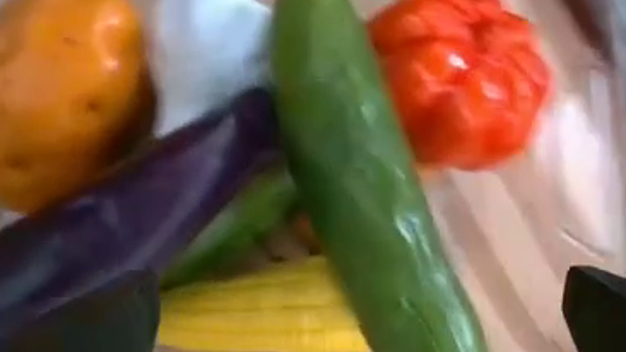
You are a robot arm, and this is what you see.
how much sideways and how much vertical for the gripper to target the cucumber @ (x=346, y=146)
left by 0.1 inches / up by 0.3 inches

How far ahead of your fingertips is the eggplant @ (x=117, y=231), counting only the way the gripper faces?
2.5 inches

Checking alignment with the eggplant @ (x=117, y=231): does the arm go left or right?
left

